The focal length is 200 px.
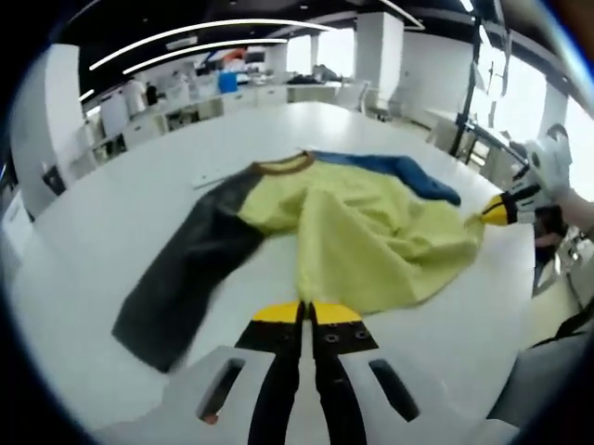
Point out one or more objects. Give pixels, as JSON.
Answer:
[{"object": "round white table", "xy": [121, 213]}, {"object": "garment", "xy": [353, 232]}]

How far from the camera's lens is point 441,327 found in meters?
0.151

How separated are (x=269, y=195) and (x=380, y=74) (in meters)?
4.195

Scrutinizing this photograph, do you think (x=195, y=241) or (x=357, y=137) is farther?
(x=357, y=137)

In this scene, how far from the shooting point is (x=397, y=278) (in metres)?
0.181

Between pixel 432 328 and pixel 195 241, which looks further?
pixel 195 241

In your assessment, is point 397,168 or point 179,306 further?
point 397,168

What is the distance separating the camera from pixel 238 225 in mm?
252

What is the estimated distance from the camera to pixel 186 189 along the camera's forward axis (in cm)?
33.2

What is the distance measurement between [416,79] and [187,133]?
468.8 cm

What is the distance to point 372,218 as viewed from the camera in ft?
0.888

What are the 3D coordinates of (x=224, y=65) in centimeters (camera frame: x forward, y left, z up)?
(387.3, 221.5, 424.0)

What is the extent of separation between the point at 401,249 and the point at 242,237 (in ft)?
0.636

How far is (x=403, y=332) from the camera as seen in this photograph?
155 millimetres

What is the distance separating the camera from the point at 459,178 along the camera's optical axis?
1.317ft

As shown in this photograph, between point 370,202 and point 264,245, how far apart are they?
0.173m

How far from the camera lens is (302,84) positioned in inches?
82.82

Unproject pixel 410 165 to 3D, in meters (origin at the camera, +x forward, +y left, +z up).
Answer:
(0.370, -0.229, 0.115)
